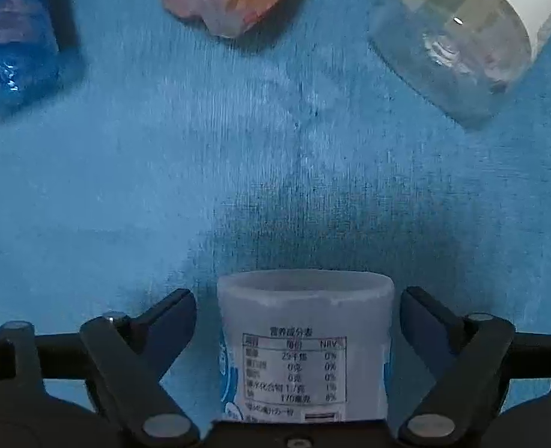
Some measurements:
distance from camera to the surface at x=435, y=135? approximately 186 millimeters
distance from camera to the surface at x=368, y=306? approximately 125 millimeters
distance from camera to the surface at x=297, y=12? approximately 185 millimeters
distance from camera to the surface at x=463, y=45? approximately 157 millimeters
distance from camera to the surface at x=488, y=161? approximately 186 millimeters
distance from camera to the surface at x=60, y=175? approximately 188 millimeters
